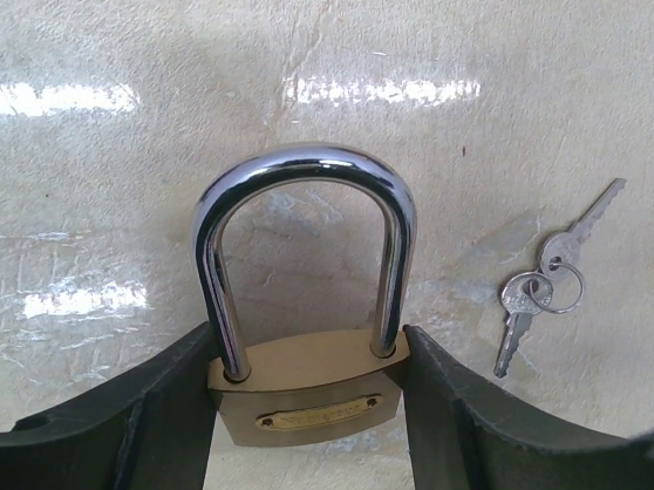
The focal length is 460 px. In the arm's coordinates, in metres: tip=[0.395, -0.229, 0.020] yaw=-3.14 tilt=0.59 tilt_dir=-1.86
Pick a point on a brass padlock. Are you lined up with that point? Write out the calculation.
Brass padlock: pixel (306, 396)
Spot straight below the gripper: (311, 337)
Offset right in the image ≈ -0.006 m
Offset up in the image ≈ -0.001 m
Image right, in the arm's axes = (cos(yaw), sin(yaw)) = (cos(-3.14), sin(-3.14)) = (-1.000, -0.002)
Image up, in the arm's axes = (-sin(yaw), cos(yaw)) = (0.002, -1.000)
Move = offset right × image right + offset up × image up = -0.006 × (-1.000, -0.002) + (-0.001) × (0.002, -1.000) = (0.006, 0.001) m
Goal = tip + move = (0.395, -0.229) + (0.006, 0.001) = (0.401, -0.228) m
Length of the move = √(0.006² + 0.001²) = 0.006 m
Lined up (within 0.02 m)? 0.006 < 0.02, so yes
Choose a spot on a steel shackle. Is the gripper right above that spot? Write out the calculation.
Steel shackle: pixel (306, 164)
Spot straight below the gripper: (311, 337)
Offset right in the image ≈ -0.009 m
Offset up in the image ≈ 0.059 m
Image right, in the arm's axes = (cos(yaw), sin(yaw)) = (cos(-3.14), sin(-3.14)) = (-1.000, -0.002)
Image up, in the arm's axes = (-sin(yaw), cos(yaw)) = (0.002, -1.000)
Move = offset right × image right + offset up × image up = -0.009 × (-1.000, -0.002) + 0.059 × (0.002, -1.000) = (0.009, -0.059) m
Goal = tip + move = (0.395, -0.229) + (0.009, -0.059) = (0.404, -0.288) m
Length of the move = √(0.009² + (-0.059)²) = 0.060 m
Lined up (within 0.02 m)? 0.060 ≥ 0.02, so no
